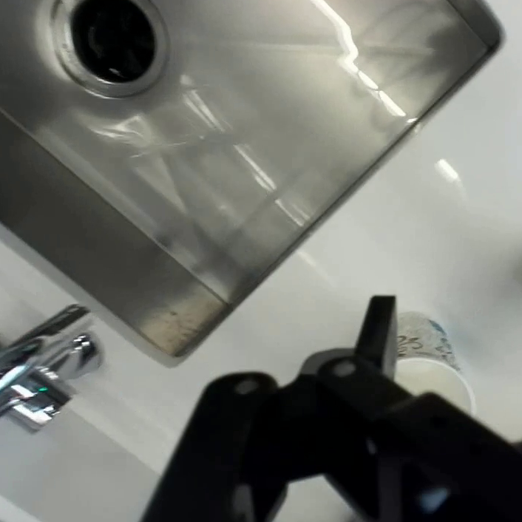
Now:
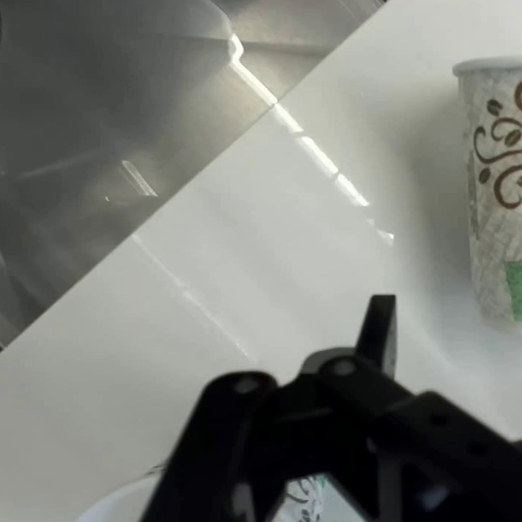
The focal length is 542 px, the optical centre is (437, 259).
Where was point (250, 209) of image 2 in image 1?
[399, 202]
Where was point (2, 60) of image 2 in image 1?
[172, 67]
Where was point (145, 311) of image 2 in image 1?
[339, 264]
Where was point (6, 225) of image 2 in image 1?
[189, 190]
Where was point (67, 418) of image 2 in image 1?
[298, 326]
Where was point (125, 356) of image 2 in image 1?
[329, 290]
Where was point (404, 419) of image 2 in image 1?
on the gripper
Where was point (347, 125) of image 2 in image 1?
[458, 149]
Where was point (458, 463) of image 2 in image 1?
on the gripper
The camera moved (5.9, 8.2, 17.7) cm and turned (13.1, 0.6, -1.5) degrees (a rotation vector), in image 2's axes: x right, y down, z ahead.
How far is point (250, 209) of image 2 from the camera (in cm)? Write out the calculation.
Same point in image 1: (399, 202)
Lens distortion: small
With the camera's turn undone = (399, 202) rotated by (-13.1, -0.6, 1.5) degrees = (393, 325)
Parallax in x = 393 − 250 = 143 px
Pixels from centre = 393 − 437 = -44 px
Depth = (focal length × move right − pixels from centre × move ahead) / parallax = (542 × 5.9 − (-44) × 17.7) / 143 = (3197.8 − (-778.8)) / 143 = 3976.6 / 143 = 27.8 cm
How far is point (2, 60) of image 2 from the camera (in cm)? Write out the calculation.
Same point in image 1: (172, 67)
Lens distortion: small
With the camera's turn undone = (172, 67) rotated by (-13.1, -0.6, 1.5) degrees = (183, 191)
Parallax in x = 183 − 2 = 181 px
Pixels from centre = 183 − 437 = -254 px
Depth = (focal length × move right − pixels from centre × move ahead) / parallax = (542 × 5.9 − (-254) × 17.7) / 181 = (3197.8 − (-4495.8)) / 181 = 7693.6 / 181 = 42.5 cm
